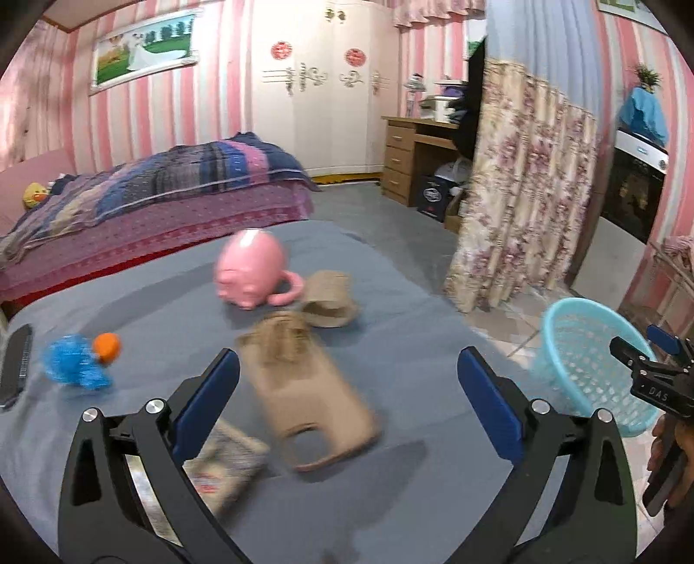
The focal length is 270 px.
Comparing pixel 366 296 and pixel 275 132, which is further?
pixel 275 132

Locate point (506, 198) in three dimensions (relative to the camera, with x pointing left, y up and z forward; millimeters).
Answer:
(-523, 255, 737)

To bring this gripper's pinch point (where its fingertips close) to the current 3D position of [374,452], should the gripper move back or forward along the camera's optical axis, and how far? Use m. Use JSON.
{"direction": "forward", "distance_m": 0.038}

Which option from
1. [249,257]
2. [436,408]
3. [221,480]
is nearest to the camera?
[221,480]

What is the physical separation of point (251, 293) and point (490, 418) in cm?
25.8

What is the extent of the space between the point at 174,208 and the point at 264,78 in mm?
1738

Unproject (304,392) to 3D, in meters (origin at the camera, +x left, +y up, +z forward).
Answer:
(0.036, -0.099, 0.211)

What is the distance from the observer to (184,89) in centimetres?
193.9

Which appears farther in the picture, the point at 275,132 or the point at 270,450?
the point at 275,132

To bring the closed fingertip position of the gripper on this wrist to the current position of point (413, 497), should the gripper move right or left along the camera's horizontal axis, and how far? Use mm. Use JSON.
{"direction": "right", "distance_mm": 47}

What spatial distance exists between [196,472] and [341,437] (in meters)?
0.116

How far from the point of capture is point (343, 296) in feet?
0.888

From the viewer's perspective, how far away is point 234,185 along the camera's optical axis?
40.03 inches

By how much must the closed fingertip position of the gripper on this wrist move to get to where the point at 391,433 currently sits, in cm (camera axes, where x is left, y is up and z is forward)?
(-3.6, -8.9, 5.2)

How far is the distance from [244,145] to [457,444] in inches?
67.74

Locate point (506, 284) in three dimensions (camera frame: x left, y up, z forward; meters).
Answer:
(-0.667, -0.034, 0.978)

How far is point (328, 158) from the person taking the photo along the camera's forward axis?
2.546m

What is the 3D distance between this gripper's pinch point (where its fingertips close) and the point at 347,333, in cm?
14.2

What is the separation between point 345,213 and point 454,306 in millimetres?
1177

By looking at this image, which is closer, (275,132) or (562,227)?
(562,227)

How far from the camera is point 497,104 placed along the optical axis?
59.5cm

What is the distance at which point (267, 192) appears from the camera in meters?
1.093

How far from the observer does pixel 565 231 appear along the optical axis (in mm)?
935

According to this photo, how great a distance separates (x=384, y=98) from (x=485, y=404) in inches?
120.73

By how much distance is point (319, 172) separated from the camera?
8.436 ft

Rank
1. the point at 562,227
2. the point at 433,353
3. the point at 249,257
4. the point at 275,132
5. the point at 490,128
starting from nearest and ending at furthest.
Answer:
1. the point at 433,353
2. the point at 249,257
3. the point at 490,128
4. the point at 562,227
5. the point at 275,132

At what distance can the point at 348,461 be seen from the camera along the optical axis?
16.3cm
